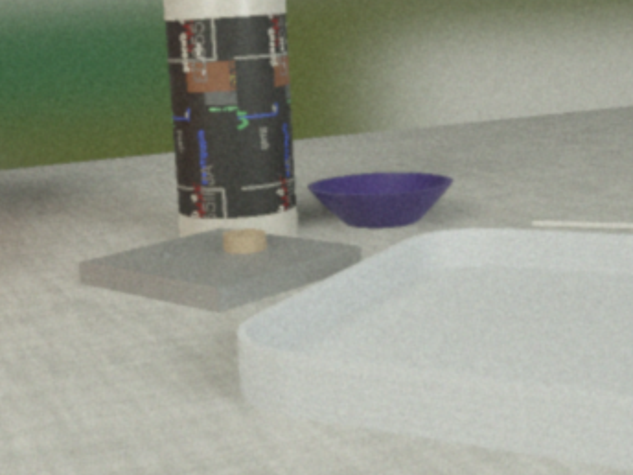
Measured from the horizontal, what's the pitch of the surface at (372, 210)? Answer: 47 degrees
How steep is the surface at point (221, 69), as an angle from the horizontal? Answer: 90 degrees
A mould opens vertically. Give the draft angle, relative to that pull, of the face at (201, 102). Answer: 0 degrees
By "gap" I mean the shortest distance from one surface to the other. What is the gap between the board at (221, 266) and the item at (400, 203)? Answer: 58 mm
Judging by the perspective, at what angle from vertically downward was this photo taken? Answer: 78 degrees
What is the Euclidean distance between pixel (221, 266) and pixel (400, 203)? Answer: 146 mm
